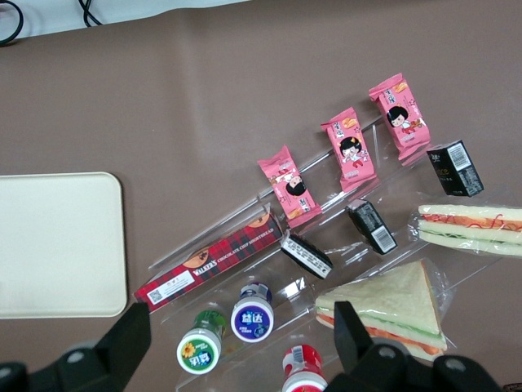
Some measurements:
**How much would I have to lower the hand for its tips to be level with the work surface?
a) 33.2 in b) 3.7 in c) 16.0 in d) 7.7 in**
c)

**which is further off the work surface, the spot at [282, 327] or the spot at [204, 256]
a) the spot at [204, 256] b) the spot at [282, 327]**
a)

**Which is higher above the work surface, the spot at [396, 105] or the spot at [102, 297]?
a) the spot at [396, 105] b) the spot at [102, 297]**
a)

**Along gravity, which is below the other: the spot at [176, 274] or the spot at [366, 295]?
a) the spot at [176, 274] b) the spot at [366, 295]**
a)

